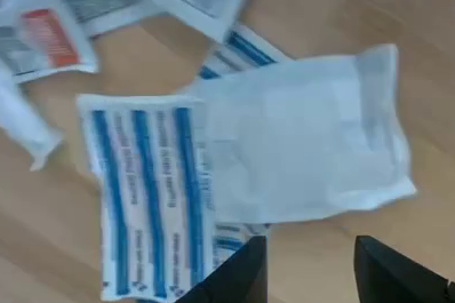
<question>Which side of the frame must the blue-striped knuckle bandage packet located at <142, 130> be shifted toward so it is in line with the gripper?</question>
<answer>Right</answer>
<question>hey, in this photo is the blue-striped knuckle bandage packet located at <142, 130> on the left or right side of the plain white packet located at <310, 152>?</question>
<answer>Left</answer>
